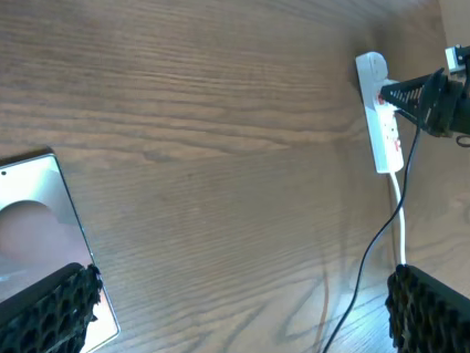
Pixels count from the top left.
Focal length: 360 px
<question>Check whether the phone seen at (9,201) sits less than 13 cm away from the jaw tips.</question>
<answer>No.</answer>
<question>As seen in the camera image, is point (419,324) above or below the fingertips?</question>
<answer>Below.</answer>
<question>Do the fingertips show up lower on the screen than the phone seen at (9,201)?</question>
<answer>Yes.</answer>
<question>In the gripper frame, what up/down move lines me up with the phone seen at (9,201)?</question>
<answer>Down by 7.6 cm.</answer>
